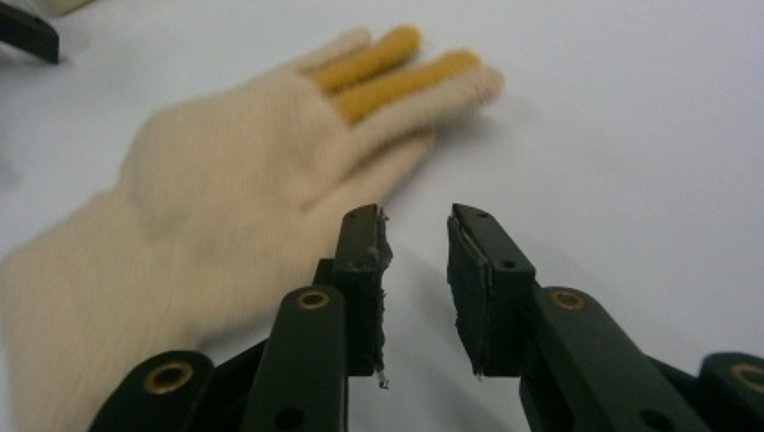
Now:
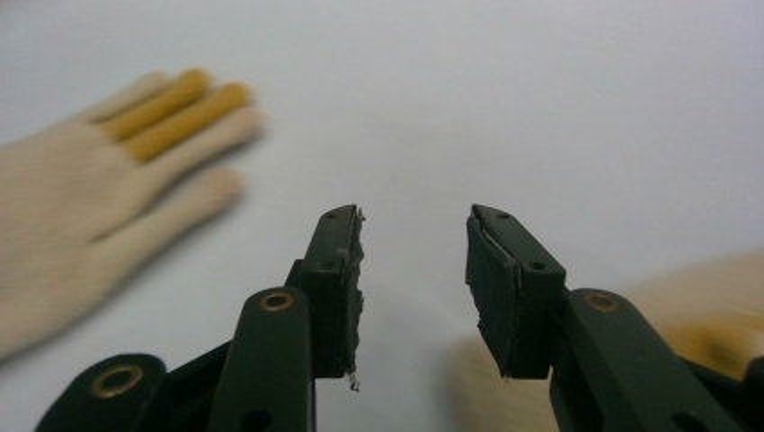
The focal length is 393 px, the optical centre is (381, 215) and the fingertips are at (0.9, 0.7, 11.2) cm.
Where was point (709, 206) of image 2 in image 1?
out of view
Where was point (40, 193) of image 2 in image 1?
[246, 144]
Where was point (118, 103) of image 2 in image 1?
[326, 54]
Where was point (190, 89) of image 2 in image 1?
[404, 45]
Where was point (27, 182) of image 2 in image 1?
[235, 131]
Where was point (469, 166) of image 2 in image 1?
out of view
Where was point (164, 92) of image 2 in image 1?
[375, 47]
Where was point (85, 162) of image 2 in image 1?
[295, 115]
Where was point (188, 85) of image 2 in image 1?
[401, 41]
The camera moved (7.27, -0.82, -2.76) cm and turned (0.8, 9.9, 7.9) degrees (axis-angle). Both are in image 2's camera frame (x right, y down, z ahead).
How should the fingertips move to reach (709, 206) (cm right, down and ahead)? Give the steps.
Same point in image 1: out of view, so can't triangulate
Depth by eye ≈ 17.3 cm
Right of the camera ≈ 14.6 cm
Down from the camera ≈ -0.4 cm
Offset = (right, down, depth) - fingertips = (14.6, -0.4, 17.3) - (0.9, 0.7, 11.2) = (13.7, -1.1, 6.1) cm
Would the fingertips close on that exact spot? no
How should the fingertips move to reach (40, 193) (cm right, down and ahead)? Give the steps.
Same point in image 1: (246, 144)
Lens distortion: small
With the camera's turn undone = (246, 144) rotated by (-0.8, -9.9, -7.9) degrees = (156, 170)
Disparity in x = 156 - 40 = 116 px
Pixels from centre = 156 - 381 = -225 px
Depth = (focal length · move right - pixels from centre · move ahead) / disparity = (393 · 7.27 - (-225) · (-2.76)) / 116 = (2857.11 - 621) / 116 = 2236.11 / 116 = 19.3 cm
Right of the camera ≈ -16.9 cm
Down from the camera ≈ -1.1 cm
Offset = (right, down, depth) - fingertips = (-16.9, -1.1, 19.3) - (0.9, 0.7, 11.2) = (-17.8, -1.8, 8.1) cm
Would the fingertips close on that exact spot? no
